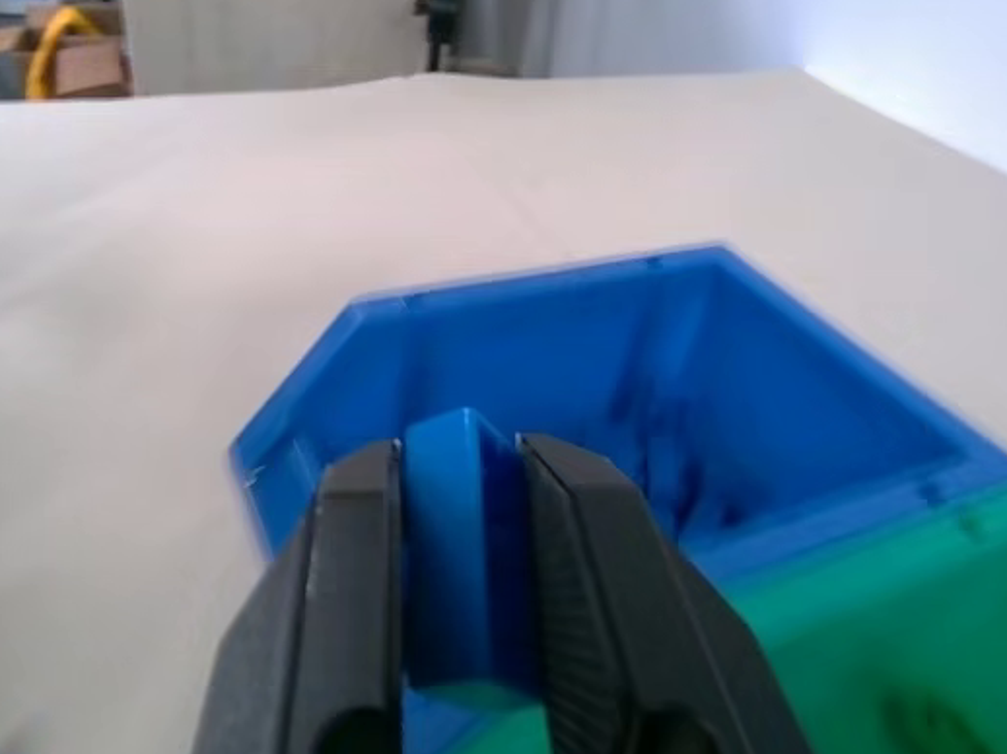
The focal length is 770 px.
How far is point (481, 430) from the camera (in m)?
0.088
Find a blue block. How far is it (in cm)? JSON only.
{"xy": [450, 521], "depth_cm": 8.2}
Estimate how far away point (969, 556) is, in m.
0.174
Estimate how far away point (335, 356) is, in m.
0.224
